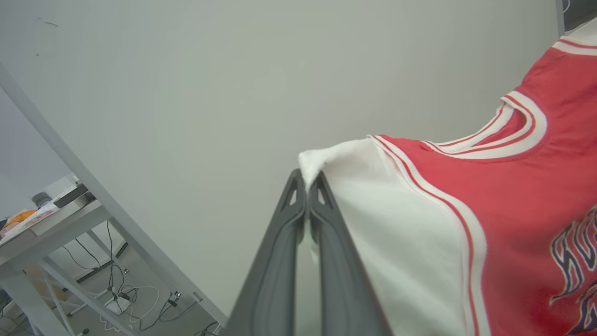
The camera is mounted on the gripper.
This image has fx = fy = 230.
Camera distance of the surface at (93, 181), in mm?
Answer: The camera is 425 millimeters from the surface at (93, 181).
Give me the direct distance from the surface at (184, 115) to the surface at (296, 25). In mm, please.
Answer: They're about 276 millimeters apart.
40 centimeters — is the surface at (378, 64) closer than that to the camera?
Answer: no
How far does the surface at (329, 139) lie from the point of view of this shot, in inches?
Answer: Close to 20.0 inches.
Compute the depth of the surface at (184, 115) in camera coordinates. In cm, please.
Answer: About 43.5 centimeters.
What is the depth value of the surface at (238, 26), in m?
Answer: 0.412 meters, roughly.
